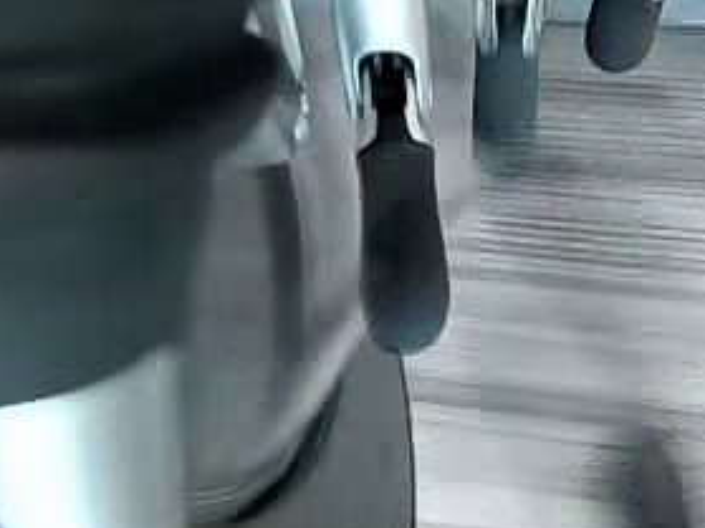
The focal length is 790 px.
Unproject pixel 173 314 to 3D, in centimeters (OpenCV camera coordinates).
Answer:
(-1.7, 0.5, 7.7)

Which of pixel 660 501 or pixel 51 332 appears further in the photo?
pixel 660 501

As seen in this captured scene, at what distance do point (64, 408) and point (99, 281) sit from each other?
0.040 feet

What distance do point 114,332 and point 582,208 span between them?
569mm

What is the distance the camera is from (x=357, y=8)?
129mm

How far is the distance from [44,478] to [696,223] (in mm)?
583

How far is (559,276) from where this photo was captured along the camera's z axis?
1.963 ft

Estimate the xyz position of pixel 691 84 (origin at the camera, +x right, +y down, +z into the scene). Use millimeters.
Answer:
(264, -141, 599)

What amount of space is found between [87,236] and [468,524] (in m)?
0.57

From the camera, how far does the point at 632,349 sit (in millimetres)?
575

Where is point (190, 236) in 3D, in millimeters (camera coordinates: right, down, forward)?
(-15, -3, 75)

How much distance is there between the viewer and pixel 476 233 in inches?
24.49

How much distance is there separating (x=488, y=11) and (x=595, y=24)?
2.2 centimetres

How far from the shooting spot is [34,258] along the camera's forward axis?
65 mm

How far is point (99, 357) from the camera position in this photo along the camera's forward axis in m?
0.07

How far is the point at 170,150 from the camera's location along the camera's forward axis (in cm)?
6.6

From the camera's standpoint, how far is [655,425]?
56.3 cm

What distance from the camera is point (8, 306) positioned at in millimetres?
65

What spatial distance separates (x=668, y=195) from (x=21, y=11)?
1.954ft

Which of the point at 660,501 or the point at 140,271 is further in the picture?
the point at 660,501

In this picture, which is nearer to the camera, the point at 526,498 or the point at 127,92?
the point at 127,92
